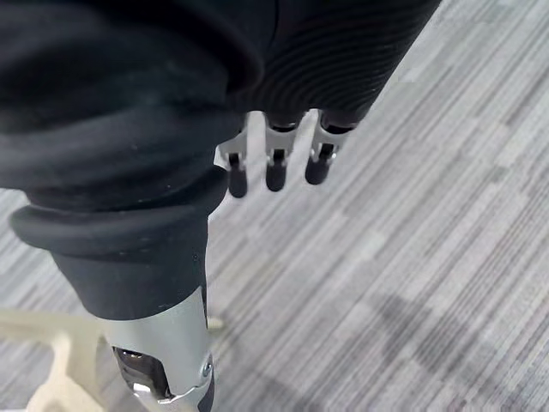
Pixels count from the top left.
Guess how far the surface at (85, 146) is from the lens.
0.042 meters
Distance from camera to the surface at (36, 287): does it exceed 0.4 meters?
yep
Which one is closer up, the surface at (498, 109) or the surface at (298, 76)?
the surface at (298, 76)
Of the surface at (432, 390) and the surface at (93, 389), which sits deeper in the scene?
the surface at (432, 390)
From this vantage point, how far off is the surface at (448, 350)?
0.468 meters
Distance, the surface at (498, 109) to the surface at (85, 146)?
0.881 meters
